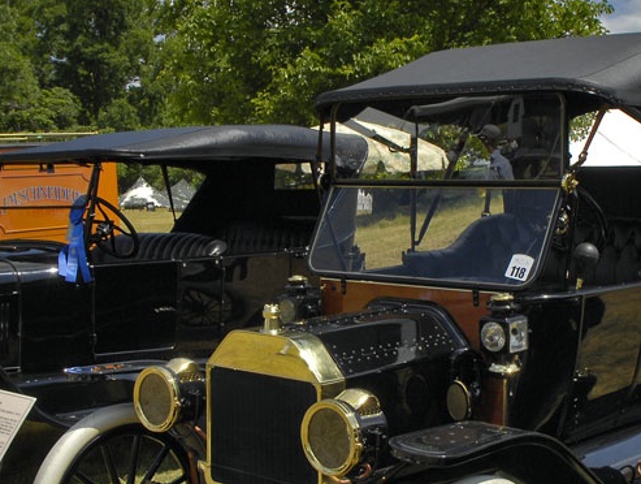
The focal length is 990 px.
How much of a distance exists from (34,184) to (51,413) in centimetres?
197

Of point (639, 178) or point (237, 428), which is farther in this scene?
point (639, 178)

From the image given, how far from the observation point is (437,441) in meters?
3.01

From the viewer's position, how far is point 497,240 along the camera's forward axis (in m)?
3.82

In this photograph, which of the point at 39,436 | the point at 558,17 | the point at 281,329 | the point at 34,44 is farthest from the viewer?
the point at 34,44

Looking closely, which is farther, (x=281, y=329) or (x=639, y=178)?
(x=639, y=178)

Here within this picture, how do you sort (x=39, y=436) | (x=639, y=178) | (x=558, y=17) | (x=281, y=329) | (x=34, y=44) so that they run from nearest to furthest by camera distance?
(x=281, y=329)
(x=639, y=178)
(x=39, y=436)
(x=558, y=17)
(x=34, y=44)

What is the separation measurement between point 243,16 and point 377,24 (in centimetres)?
222

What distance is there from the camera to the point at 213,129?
6.11m

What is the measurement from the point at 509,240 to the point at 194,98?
44.1 feet

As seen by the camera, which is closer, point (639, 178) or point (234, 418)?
point (234, 418)

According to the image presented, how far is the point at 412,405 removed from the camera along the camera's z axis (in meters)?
3.42

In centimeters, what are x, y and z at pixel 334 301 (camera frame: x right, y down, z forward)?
(6, 25, 413)

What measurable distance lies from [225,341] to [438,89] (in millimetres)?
1270

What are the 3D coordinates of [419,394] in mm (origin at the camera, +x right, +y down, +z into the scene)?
(342, 532, 3446)

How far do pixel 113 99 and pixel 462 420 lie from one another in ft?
113

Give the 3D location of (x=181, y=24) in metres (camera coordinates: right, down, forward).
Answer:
(-2.28, -3.55, 16.17)

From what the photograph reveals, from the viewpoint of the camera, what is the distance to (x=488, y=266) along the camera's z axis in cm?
377

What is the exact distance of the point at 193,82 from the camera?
54.3ft

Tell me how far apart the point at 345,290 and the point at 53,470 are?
137 centimetres

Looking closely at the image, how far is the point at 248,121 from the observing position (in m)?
16.2

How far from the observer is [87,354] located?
5810 millimetres

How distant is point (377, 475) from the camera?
306cm
